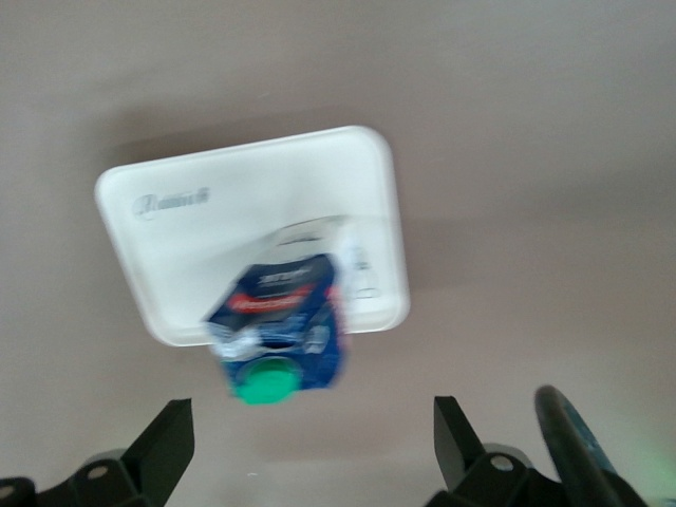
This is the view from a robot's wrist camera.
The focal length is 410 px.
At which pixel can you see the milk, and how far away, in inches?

(280, 333), 9 inches

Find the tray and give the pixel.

(160, 243)

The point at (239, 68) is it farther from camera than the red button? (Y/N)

not in this picture

